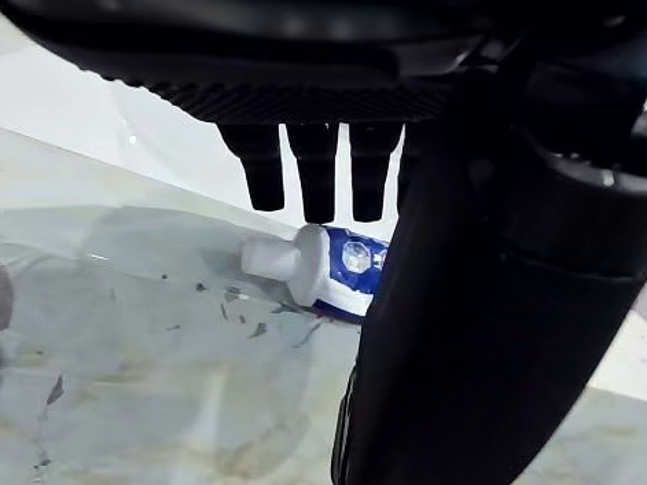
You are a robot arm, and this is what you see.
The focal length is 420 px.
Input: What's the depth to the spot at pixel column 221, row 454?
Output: In this image, the depth of the spot at pixel column 221, row 454 is roughly 19.6 centimeters.
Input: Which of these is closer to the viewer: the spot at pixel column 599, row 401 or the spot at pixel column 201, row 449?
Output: Measured from the camera, the closer of the spot at pixel column 599, row 401 and the spot at pixel column 201, row 449 is the spot at pixel column 201, row 449.
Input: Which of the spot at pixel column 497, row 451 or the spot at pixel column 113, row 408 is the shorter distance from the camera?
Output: The spot at pixel column 497, row 451 and the spot at pixel column 113, row 408 differ in depth, and the closer of them is the spot at pixel column 497, row 451.
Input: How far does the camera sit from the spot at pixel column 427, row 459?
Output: The spot at pixel column 427, row 459 lies at roughly 6.8 centimeters from the camera.
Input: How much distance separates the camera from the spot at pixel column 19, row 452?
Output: The spot at pixel column 19, row 452 sits 17.5 centimeters from the camera.
